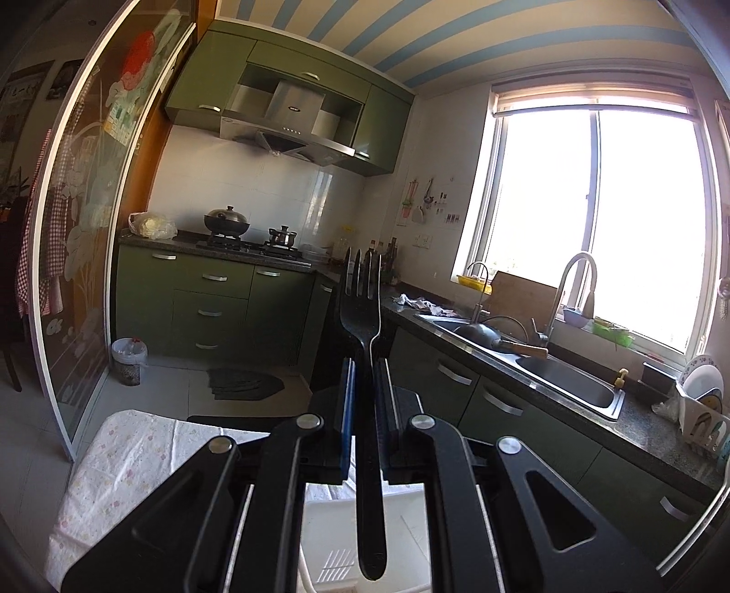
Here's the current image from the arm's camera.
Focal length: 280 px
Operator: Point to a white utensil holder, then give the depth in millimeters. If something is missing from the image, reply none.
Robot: (401, 524), 130 millimeters
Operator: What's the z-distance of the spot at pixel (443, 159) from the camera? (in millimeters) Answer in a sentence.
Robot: I'd say 1680 millimeters.
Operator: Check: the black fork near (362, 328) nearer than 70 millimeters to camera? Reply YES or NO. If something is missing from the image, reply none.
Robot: NO.
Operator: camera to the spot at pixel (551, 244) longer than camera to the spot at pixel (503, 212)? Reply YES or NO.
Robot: NO.
